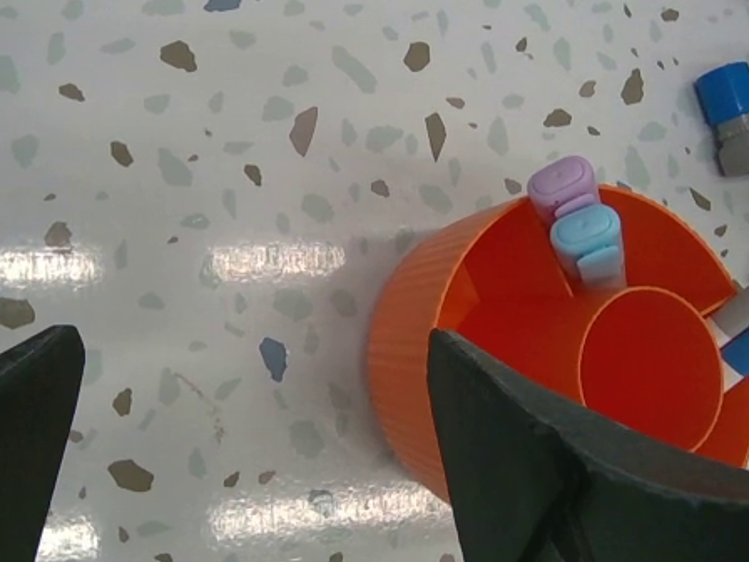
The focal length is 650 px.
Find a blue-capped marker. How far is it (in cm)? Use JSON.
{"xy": [587, 236], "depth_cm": 22.3}
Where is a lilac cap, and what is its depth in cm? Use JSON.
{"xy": [562, 186], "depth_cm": 22.9}
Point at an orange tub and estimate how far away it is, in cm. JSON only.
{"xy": [632, 353], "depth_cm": 26.4}
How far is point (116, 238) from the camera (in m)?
0.308
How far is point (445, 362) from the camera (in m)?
0.133
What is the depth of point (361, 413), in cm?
32.3
